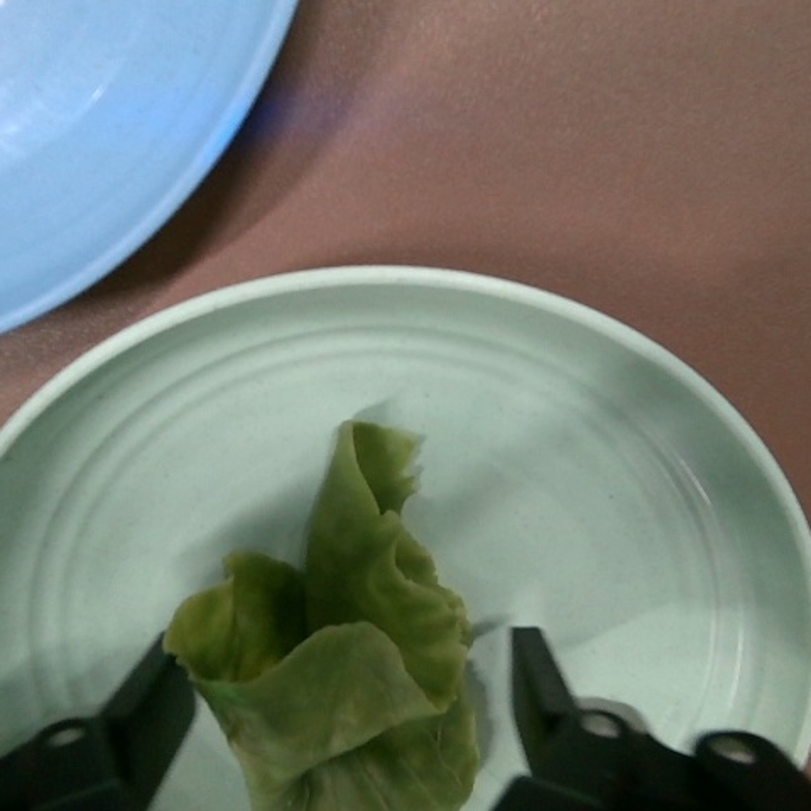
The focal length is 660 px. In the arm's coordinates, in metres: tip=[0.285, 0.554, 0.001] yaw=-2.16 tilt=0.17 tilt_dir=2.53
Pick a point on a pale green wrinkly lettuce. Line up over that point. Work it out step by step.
Pale green wrinkly lettuce: at (326, 668)
Where the gripper would land: (352, 646)
Gap right in the picture ≈ -0.003 m
Gap up in the picture ≈ 0.020 m (measured in the arm's xy plane; from this camera angle, the point appears below the landing spot)
Picture right, in the arm's axes = (cos(yaw), sin(yaw)) = (cos(-2.16), sin(-2.16)) = (-0.556, -0.831)
Picture up, in the arm's axes = (-sin(yaw), cos(yaw)) = (0.831, -0.556)
Move = gap right · picture right + gap up · picture up = -0.003 · (-0.556, -0.831) + 0.020 · (0.831, -0.556) = (0.018, -0.009) m
Goal = tip + move = (0.285, 0.554) + (0.018, -0.009) = (0.303, 0.545) m
Length of the move = √(0.018² + (-0.009)²) = 0.02012 m
Lined up before the move (within 0.02 m)? 0.02012 ≥ 0.02, so no
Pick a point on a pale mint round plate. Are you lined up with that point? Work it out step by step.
Pale mint round plate: at (600, 506)
Where the gripper would land: (352, 646)
Gap right in the picture ≈ 0.058 m
Gap up in the picture ≈ 0.040 m
Picture right, in the arm's axes = (cos(yaw), sin(yaw)) = (cos(-2.16), sin(-2.16)) = (-0.556, -0.831)
Picture up, in the arm's axes = (-sin(yaw), cos(yaw)) = (0.831, -0.556)
Move = gap right · picture right + gap up · picture up = 0.058 · (-0.556, -0.831) + 0.040 · (0.831, -0.556) = (0.001, -0.070) m
Goal = tip + move = (0.285, 0.554) + (0.001, -0.070) = (0.286, 0.484) m
Length of the move = √(0.001² + (-0.070)²) = 0.070 m
Lined up (within 0.02 m)? 0.070 ≥ 0.02, so no
